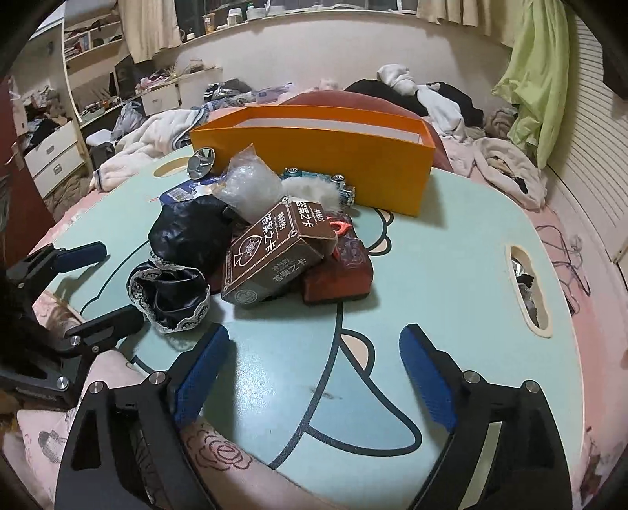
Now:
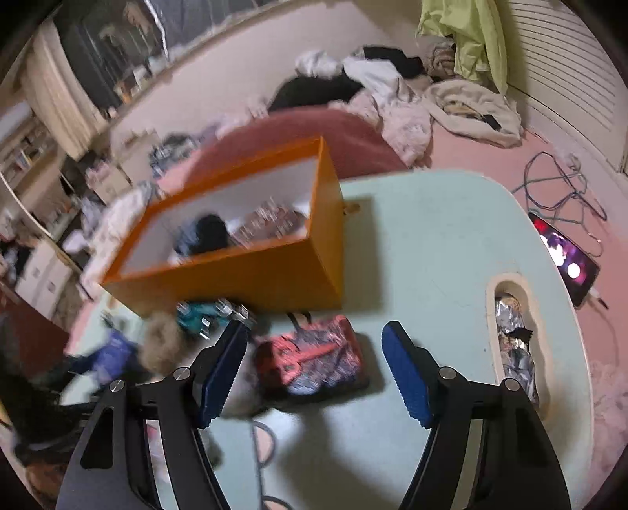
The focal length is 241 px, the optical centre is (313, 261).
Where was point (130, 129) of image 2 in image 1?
[200, 58]
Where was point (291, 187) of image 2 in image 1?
hidden
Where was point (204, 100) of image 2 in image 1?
[281, 63]
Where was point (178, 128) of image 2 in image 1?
[245, 77]
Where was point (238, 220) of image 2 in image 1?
hidden
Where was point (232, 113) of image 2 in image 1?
[302, 86]
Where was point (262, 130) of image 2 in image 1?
[362, 100]
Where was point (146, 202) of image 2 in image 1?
[195, 123]
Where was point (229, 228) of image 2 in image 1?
hidden
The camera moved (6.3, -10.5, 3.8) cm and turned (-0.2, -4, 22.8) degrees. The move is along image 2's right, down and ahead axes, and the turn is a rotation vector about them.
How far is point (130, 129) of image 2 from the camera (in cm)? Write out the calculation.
Same point in image 1: (200, 58)
Lens distortion: too large to triangulate
Estimated depth ≈ 110.1 cm
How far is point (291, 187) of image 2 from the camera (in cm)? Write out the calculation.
Same point in image 1: hidden, so can't triangulate
Estimated depth ≈ 22.3 cm
